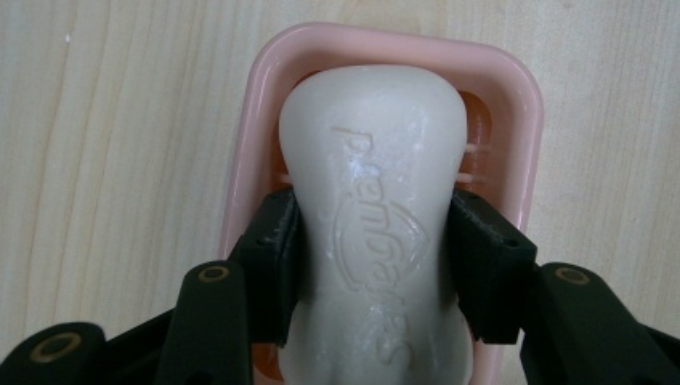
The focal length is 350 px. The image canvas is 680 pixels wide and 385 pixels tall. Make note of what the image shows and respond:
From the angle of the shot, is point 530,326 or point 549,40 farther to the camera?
point 549,40

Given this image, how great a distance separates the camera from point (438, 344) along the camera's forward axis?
2.88 inches

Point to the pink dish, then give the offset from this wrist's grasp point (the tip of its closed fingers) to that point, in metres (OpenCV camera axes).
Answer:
(531, 113), offset (0.044, -0.030, -0.018)

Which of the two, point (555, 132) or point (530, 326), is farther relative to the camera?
point (555, 132)

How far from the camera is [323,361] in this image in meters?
0.072

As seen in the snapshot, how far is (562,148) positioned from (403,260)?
0.092 metres

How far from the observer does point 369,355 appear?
2.73 inches

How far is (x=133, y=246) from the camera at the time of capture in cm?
14.0

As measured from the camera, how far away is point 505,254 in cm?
6.8

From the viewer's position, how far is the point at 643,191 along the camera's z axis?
12.5 centimetres

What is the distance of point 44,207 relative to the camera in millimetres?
143

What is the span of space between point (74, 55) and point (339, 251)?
0.145 metres

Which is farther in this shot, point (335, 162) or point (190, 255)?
point (190, 255)

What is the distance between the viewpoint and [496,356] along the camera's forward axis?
0.278ft

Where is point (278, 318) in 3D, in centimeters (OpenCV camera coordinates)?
(-1.3, 2.6, 7.3)

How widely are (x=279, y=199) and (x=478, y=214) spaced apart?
2.05 inches

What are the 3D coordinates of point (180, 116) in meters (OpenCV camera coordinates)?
(-0.064, -0.030, 0.138)

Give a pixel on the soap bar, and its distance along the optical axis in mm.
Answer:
(377, 199), 74 mm

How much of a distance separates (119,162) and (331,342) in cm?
11.9
